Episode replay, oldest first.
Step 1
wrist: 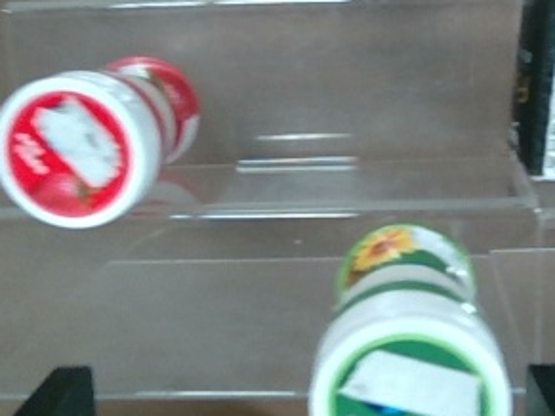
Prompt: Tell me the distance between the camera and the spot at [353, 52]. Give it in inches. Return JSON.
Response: {"value_in": 15.7}

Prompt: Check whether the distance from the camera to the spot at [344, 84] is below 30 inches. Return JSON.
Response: {"value": true}

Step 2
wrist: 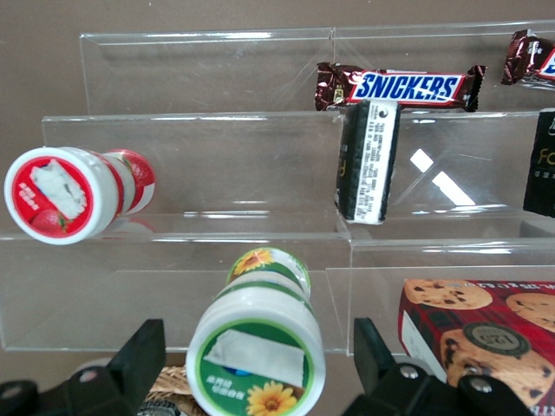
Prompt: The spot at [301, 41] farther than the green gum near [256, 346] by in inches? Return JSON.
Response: {"value_in": 7.7}

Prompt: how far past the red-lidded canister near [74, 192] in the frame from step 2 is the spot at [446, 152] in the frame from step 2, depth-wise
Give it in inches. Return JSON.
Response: {"value_in": 5.5}

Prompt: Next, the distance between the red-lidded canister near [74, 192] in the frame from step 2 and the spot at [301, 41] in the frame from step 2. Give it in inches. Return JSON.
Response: {"value_in": 9.7}

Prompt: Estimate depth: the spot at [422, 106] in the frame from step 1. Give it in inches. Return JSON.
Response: {"value_in": 15.8}

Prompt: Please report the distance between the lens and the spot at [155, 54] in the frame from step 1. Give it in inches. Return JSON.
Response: {"value_in": 16.6}

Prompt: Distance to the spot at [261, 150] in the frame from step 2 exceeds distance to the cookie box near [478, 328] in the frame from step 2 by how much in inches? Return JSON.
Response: {"value_in": 7.2}

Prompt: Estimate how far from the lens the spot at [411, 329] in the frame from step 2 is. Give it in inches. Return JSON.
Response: {"value_in": 7.2}

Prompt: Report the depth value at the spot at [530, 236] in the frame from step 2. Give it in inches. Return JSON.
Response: {"value_in": 9.7}

